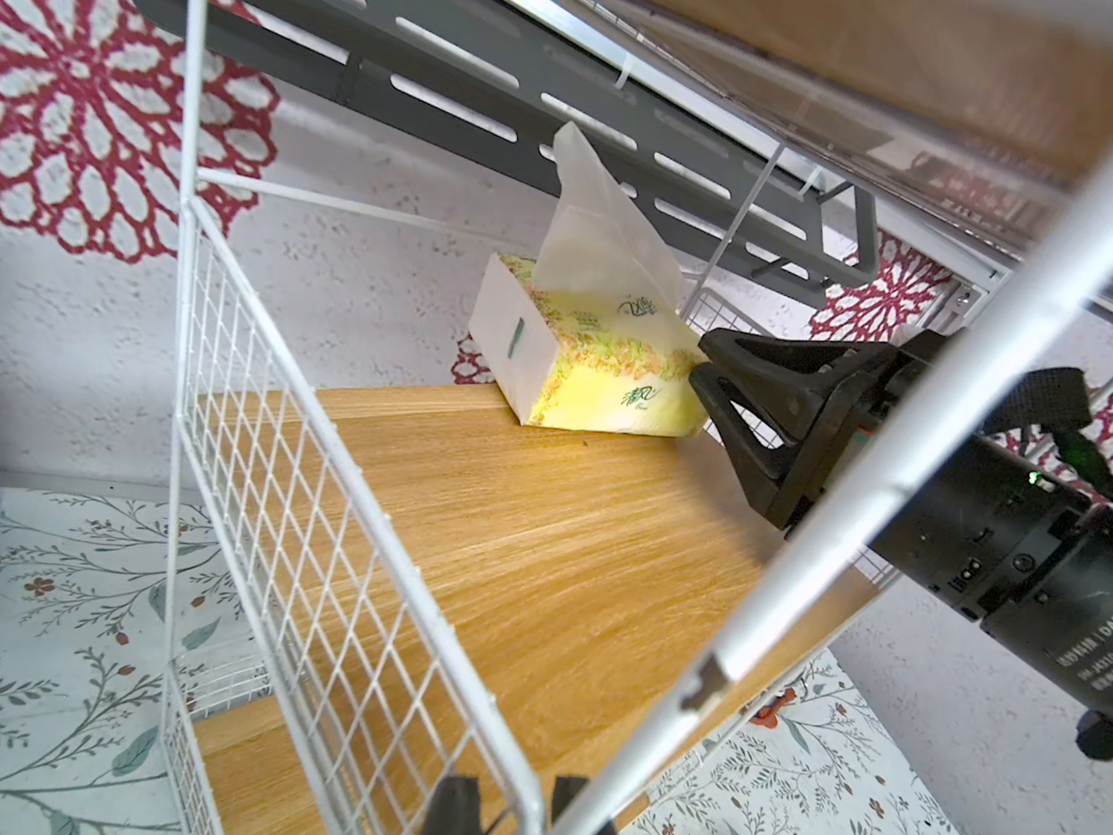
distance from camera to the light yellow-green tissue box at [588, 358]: 24.3 cm
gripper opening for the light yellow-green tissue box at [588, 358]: 6.2 cm
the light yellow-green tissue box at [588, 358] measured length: 11.8 cm
